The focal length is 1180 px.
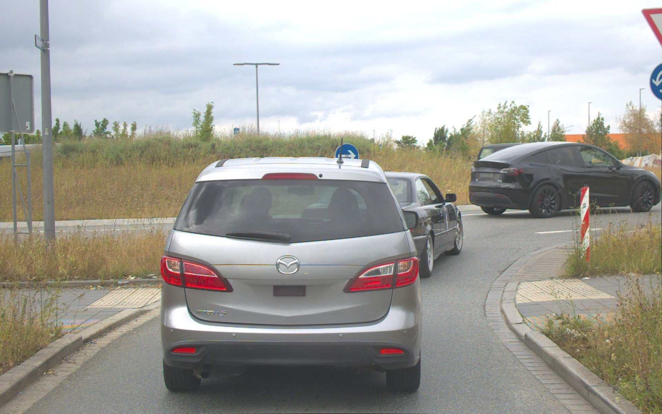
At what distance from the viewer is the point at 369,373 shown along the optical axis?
304 inches

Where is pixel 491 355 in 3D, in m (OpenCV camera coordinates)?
(1.33, 1.24, 9.63)

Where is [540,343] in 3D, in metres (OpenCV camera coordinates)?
(1.76, 1.16, 9.81)

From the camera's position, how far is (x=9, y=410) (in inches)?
297

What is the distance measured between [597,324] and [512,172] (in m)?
14.7

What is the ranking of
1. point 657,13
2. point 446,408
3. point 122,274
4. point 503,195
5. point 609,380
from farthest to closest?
point 503,195, point 657,13, point 122,274, point 609,380, point 446,408

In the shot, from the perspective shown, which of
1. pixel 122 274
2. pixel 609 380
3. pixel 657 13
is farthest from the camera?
pixel 657 13

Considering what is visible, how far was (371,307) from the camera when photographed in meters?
7.32

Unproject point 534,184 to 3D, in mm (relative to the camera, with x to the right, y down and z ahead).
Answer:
(4275, -381, 24569)

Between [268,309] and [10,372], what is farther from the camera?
[10,372]

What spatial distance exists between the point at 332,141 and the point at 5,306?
2649cm

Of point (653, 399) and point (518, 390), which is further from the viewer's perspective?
point (518, 390)

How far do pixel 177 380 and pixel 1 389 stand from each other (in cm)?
115

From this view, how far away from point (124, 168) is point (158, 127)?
7.63 meters

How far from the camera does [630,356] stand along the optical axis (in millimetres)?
7502

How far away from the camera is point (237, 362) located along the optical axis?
7.29 m

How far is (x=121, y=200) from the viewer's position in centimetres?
2687

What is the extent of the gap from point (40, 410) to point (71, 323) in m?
3.53

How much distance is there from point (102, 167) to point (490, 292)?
69.3 ft

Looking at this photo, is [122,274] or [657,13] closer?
[122,274]

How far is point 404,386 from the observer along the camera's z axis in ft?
24.0

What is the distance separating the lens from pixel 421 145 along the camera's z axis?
38.0 meters

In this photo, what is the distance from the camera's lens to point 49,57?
16.1 metres
